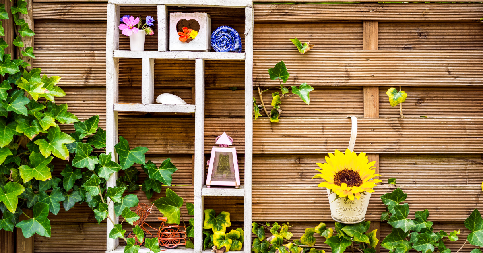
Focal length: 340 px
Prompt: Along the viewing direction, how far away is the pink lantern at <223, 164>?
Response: 0.964 m

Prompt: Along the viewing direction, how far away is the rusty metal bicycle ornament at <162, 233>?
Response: 0.989 m

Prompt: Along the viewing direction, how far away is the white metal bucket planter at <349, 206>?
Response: 0.923 m

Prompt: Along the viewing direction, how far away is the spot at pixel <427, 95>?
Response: 1.060 m

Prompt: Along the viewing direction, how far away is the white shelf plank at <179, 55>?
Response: 0.941 m

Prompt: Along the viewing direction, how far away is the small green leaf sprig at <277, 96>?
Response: 1.015 m

